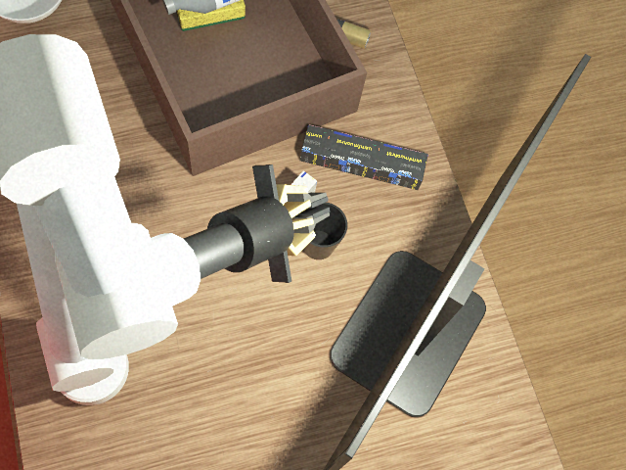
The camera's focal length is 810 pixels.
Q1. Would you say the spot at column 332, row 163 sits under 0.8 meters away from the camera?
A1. nope

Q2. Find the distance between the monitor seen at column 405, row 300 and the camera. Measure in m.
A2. 1.25 meters

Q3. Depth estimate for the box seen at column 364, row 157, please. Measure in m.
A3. 1.30 meters

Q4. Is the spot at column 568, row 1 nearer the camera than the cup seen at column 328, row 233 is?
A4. nope

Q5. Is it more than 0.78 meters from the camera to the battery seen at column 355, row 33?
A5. yep

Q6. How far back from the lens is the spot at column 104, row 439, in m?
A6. 1.15 meters

